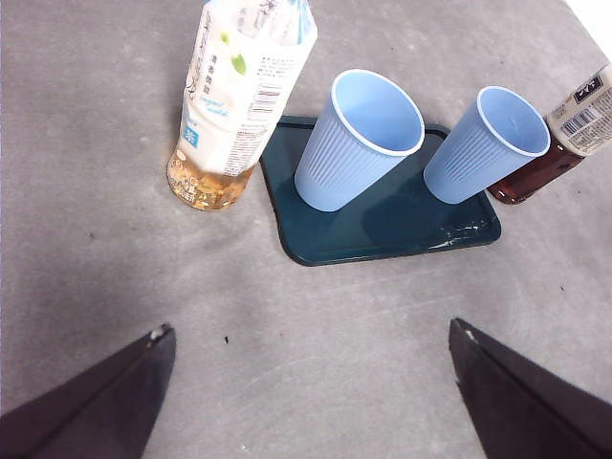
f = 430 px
To bring the jaws onto the bottle located at x=579, y=124 vertically in the wrist view, the gripper should travel 1.9cm up.
Compared with the fingertips, the blue cup located at x=469, y=162 sits off to the side by 15.0cm right.
The distance between the lens and the tray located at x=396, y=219 is 43.6cm.
The TCP must translate sideways to align with the tray, by 8.2cm right.
